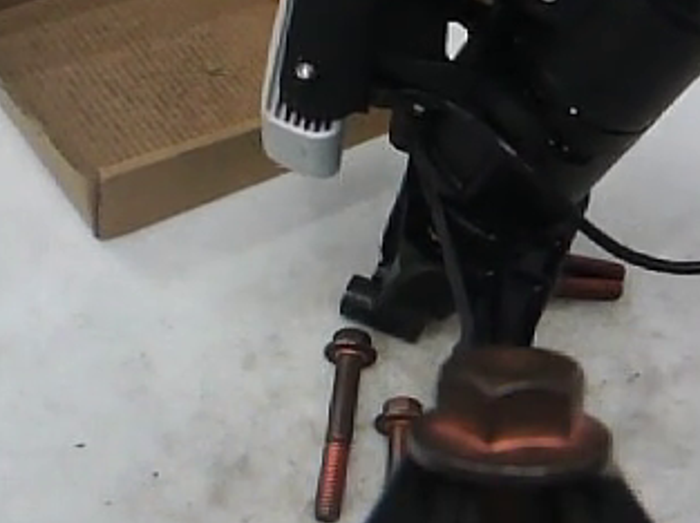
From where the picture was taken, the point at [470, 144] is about 34 centimeters away.
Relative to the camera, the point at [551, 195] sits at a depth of 34 centimeters.
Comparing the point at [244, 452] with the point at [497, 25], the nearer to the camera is the point at [497, 25].
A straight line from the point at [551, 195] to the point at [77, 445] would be 19 centimeters long.
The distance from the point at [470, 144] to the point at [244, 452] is 15 centimeters.
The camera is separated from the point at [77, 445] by 40 centimeters.
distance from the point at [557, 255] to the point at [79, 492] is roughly 18 centimeters
